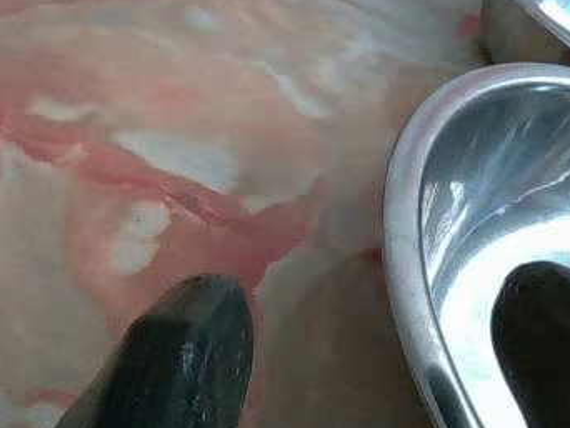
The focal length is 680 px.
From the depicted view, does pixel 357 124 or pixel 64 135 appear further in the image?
pixel 357 124

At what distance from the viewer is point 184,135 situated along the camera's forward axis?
0.20 meters

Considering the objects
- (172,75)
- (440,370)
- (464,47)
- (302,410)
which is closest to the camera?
(440,370)

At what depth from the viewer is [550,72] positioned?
184mm

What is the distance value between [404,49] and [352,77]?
35 millimetres

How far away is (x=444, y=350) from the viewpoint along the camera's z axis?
11.4 cm

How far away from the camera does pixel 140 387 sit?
6.8cm

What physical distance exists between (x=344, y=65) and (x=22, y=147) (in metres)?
0.12

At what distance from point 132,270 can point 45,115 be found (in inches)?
2.09

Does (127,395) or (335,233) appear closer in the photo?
(127,395)

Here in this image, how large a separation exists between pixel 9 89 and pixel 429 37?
6.44 inches

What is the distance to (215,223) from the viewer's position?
0.18 m

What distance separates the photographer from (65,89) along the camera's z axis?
193 millimetres

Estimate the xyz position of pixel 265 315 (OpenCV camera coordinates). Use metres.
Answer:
(-0.005, 0.025, 0.164)

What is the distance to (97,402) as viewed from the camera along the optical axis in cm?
6.7

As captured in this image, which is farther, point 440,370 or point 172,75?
point 172,75

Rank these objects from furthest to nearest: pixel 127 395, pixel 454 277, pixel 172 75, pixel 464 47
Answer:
1. pixel 464 47
2. pixel 172 75
3. pixel 454 277
4. pixel 127 395

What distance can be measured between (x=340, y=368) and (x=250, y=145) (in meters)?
0.07

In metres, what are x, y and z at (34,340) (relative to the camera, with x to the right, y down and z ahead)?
(-0.053, 0.027, 0.144)

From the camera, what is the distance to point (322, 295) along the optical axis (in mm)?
173

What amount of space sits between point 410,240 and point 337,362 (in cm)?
4.5

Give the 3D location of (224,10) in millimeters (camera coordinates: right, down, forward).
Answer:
(-21, -70, 241)

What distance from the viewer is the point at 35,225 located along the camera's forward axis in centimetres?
16.2
